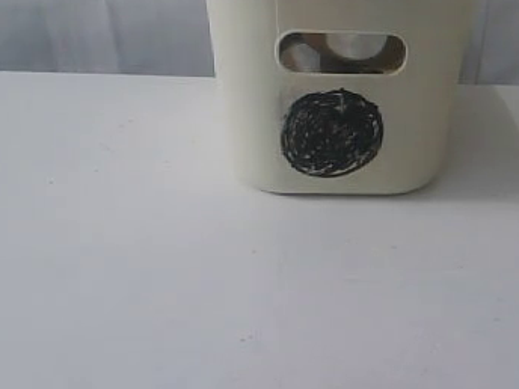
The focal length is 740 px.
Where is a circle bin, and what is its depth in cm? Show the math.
Position in the image: (313, 130)
Opposite edges: (214, 62), (460, 62)
Apparent size = 460 − 214 = 246 px
Actual size ≈ 15.5 cm
Depth = focal length × actual size / apparent size = 740 × 15.5 / 246 = 46.6 cm
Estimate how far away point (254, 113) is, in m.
0.474
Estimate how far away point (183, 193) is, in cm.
51.7
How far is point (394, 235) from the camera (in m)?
0.480
